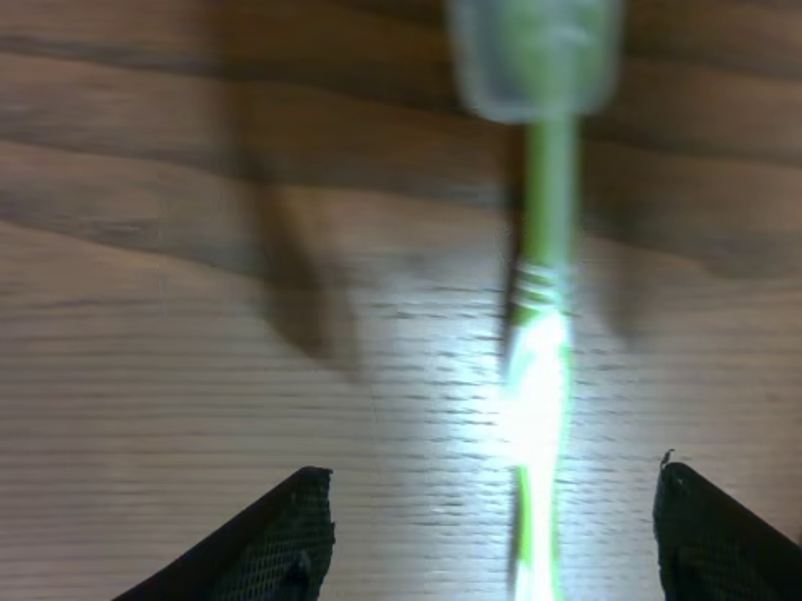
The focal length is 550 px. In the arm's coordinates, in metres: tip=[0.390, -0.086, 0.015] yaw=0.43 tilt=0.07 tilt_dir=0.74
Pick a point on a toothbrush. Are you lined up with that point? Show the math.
Toothbrush: at (535, 44)
Spot straight below the gripper: (470, 398)
Offset right in the image ≈ 0.011 m
Offset up in the image ≈ 0.072 m
Image right, in the arm's axes = (cos(yaw), sin(yaw)) = (cos(0.43), sin(0.43)) = (0.909, 0.417)
Image up, in the arm's axes = (-sin(yaw), cos(yaw)) = (-0.417, 0.909)
Move = offset right × image right + offset up × image up = 0.011 × (0.909, 0.417) + 0.072 × (-0.417, 0.909) = (-0.020, 0.070) m
New position = tip + move = (0.390, -0.086) + (-0.020, 0.070) = (0.370, -0.016) m
Distance to move = √((-0.020)² + 0.070²) = 0.073 m
Lined up (within 0.02 m)? 0.073 ≥ 0.02, so no
